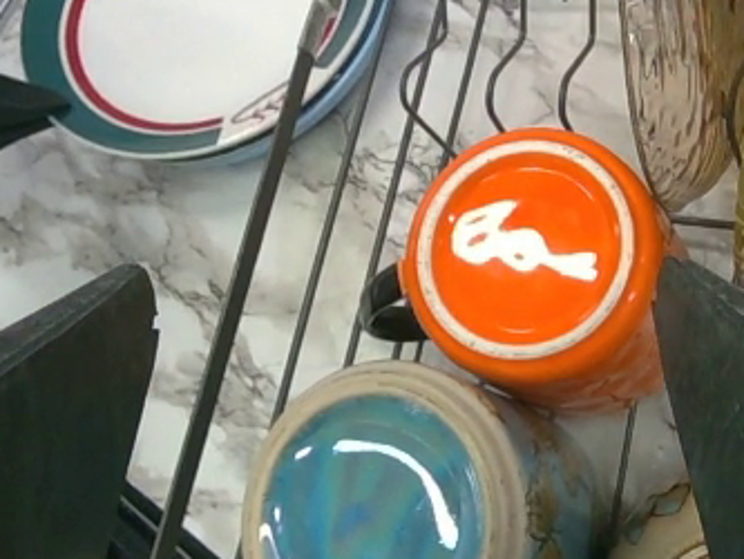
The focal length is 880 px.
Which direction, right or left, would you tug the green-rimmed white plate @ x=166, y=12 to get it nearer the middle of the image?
right
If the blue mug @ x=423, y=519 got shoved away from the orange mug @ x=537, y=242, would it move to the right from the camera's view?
no
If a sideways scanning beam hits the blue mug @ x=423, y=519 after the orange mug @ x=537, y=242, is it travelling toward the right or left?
left
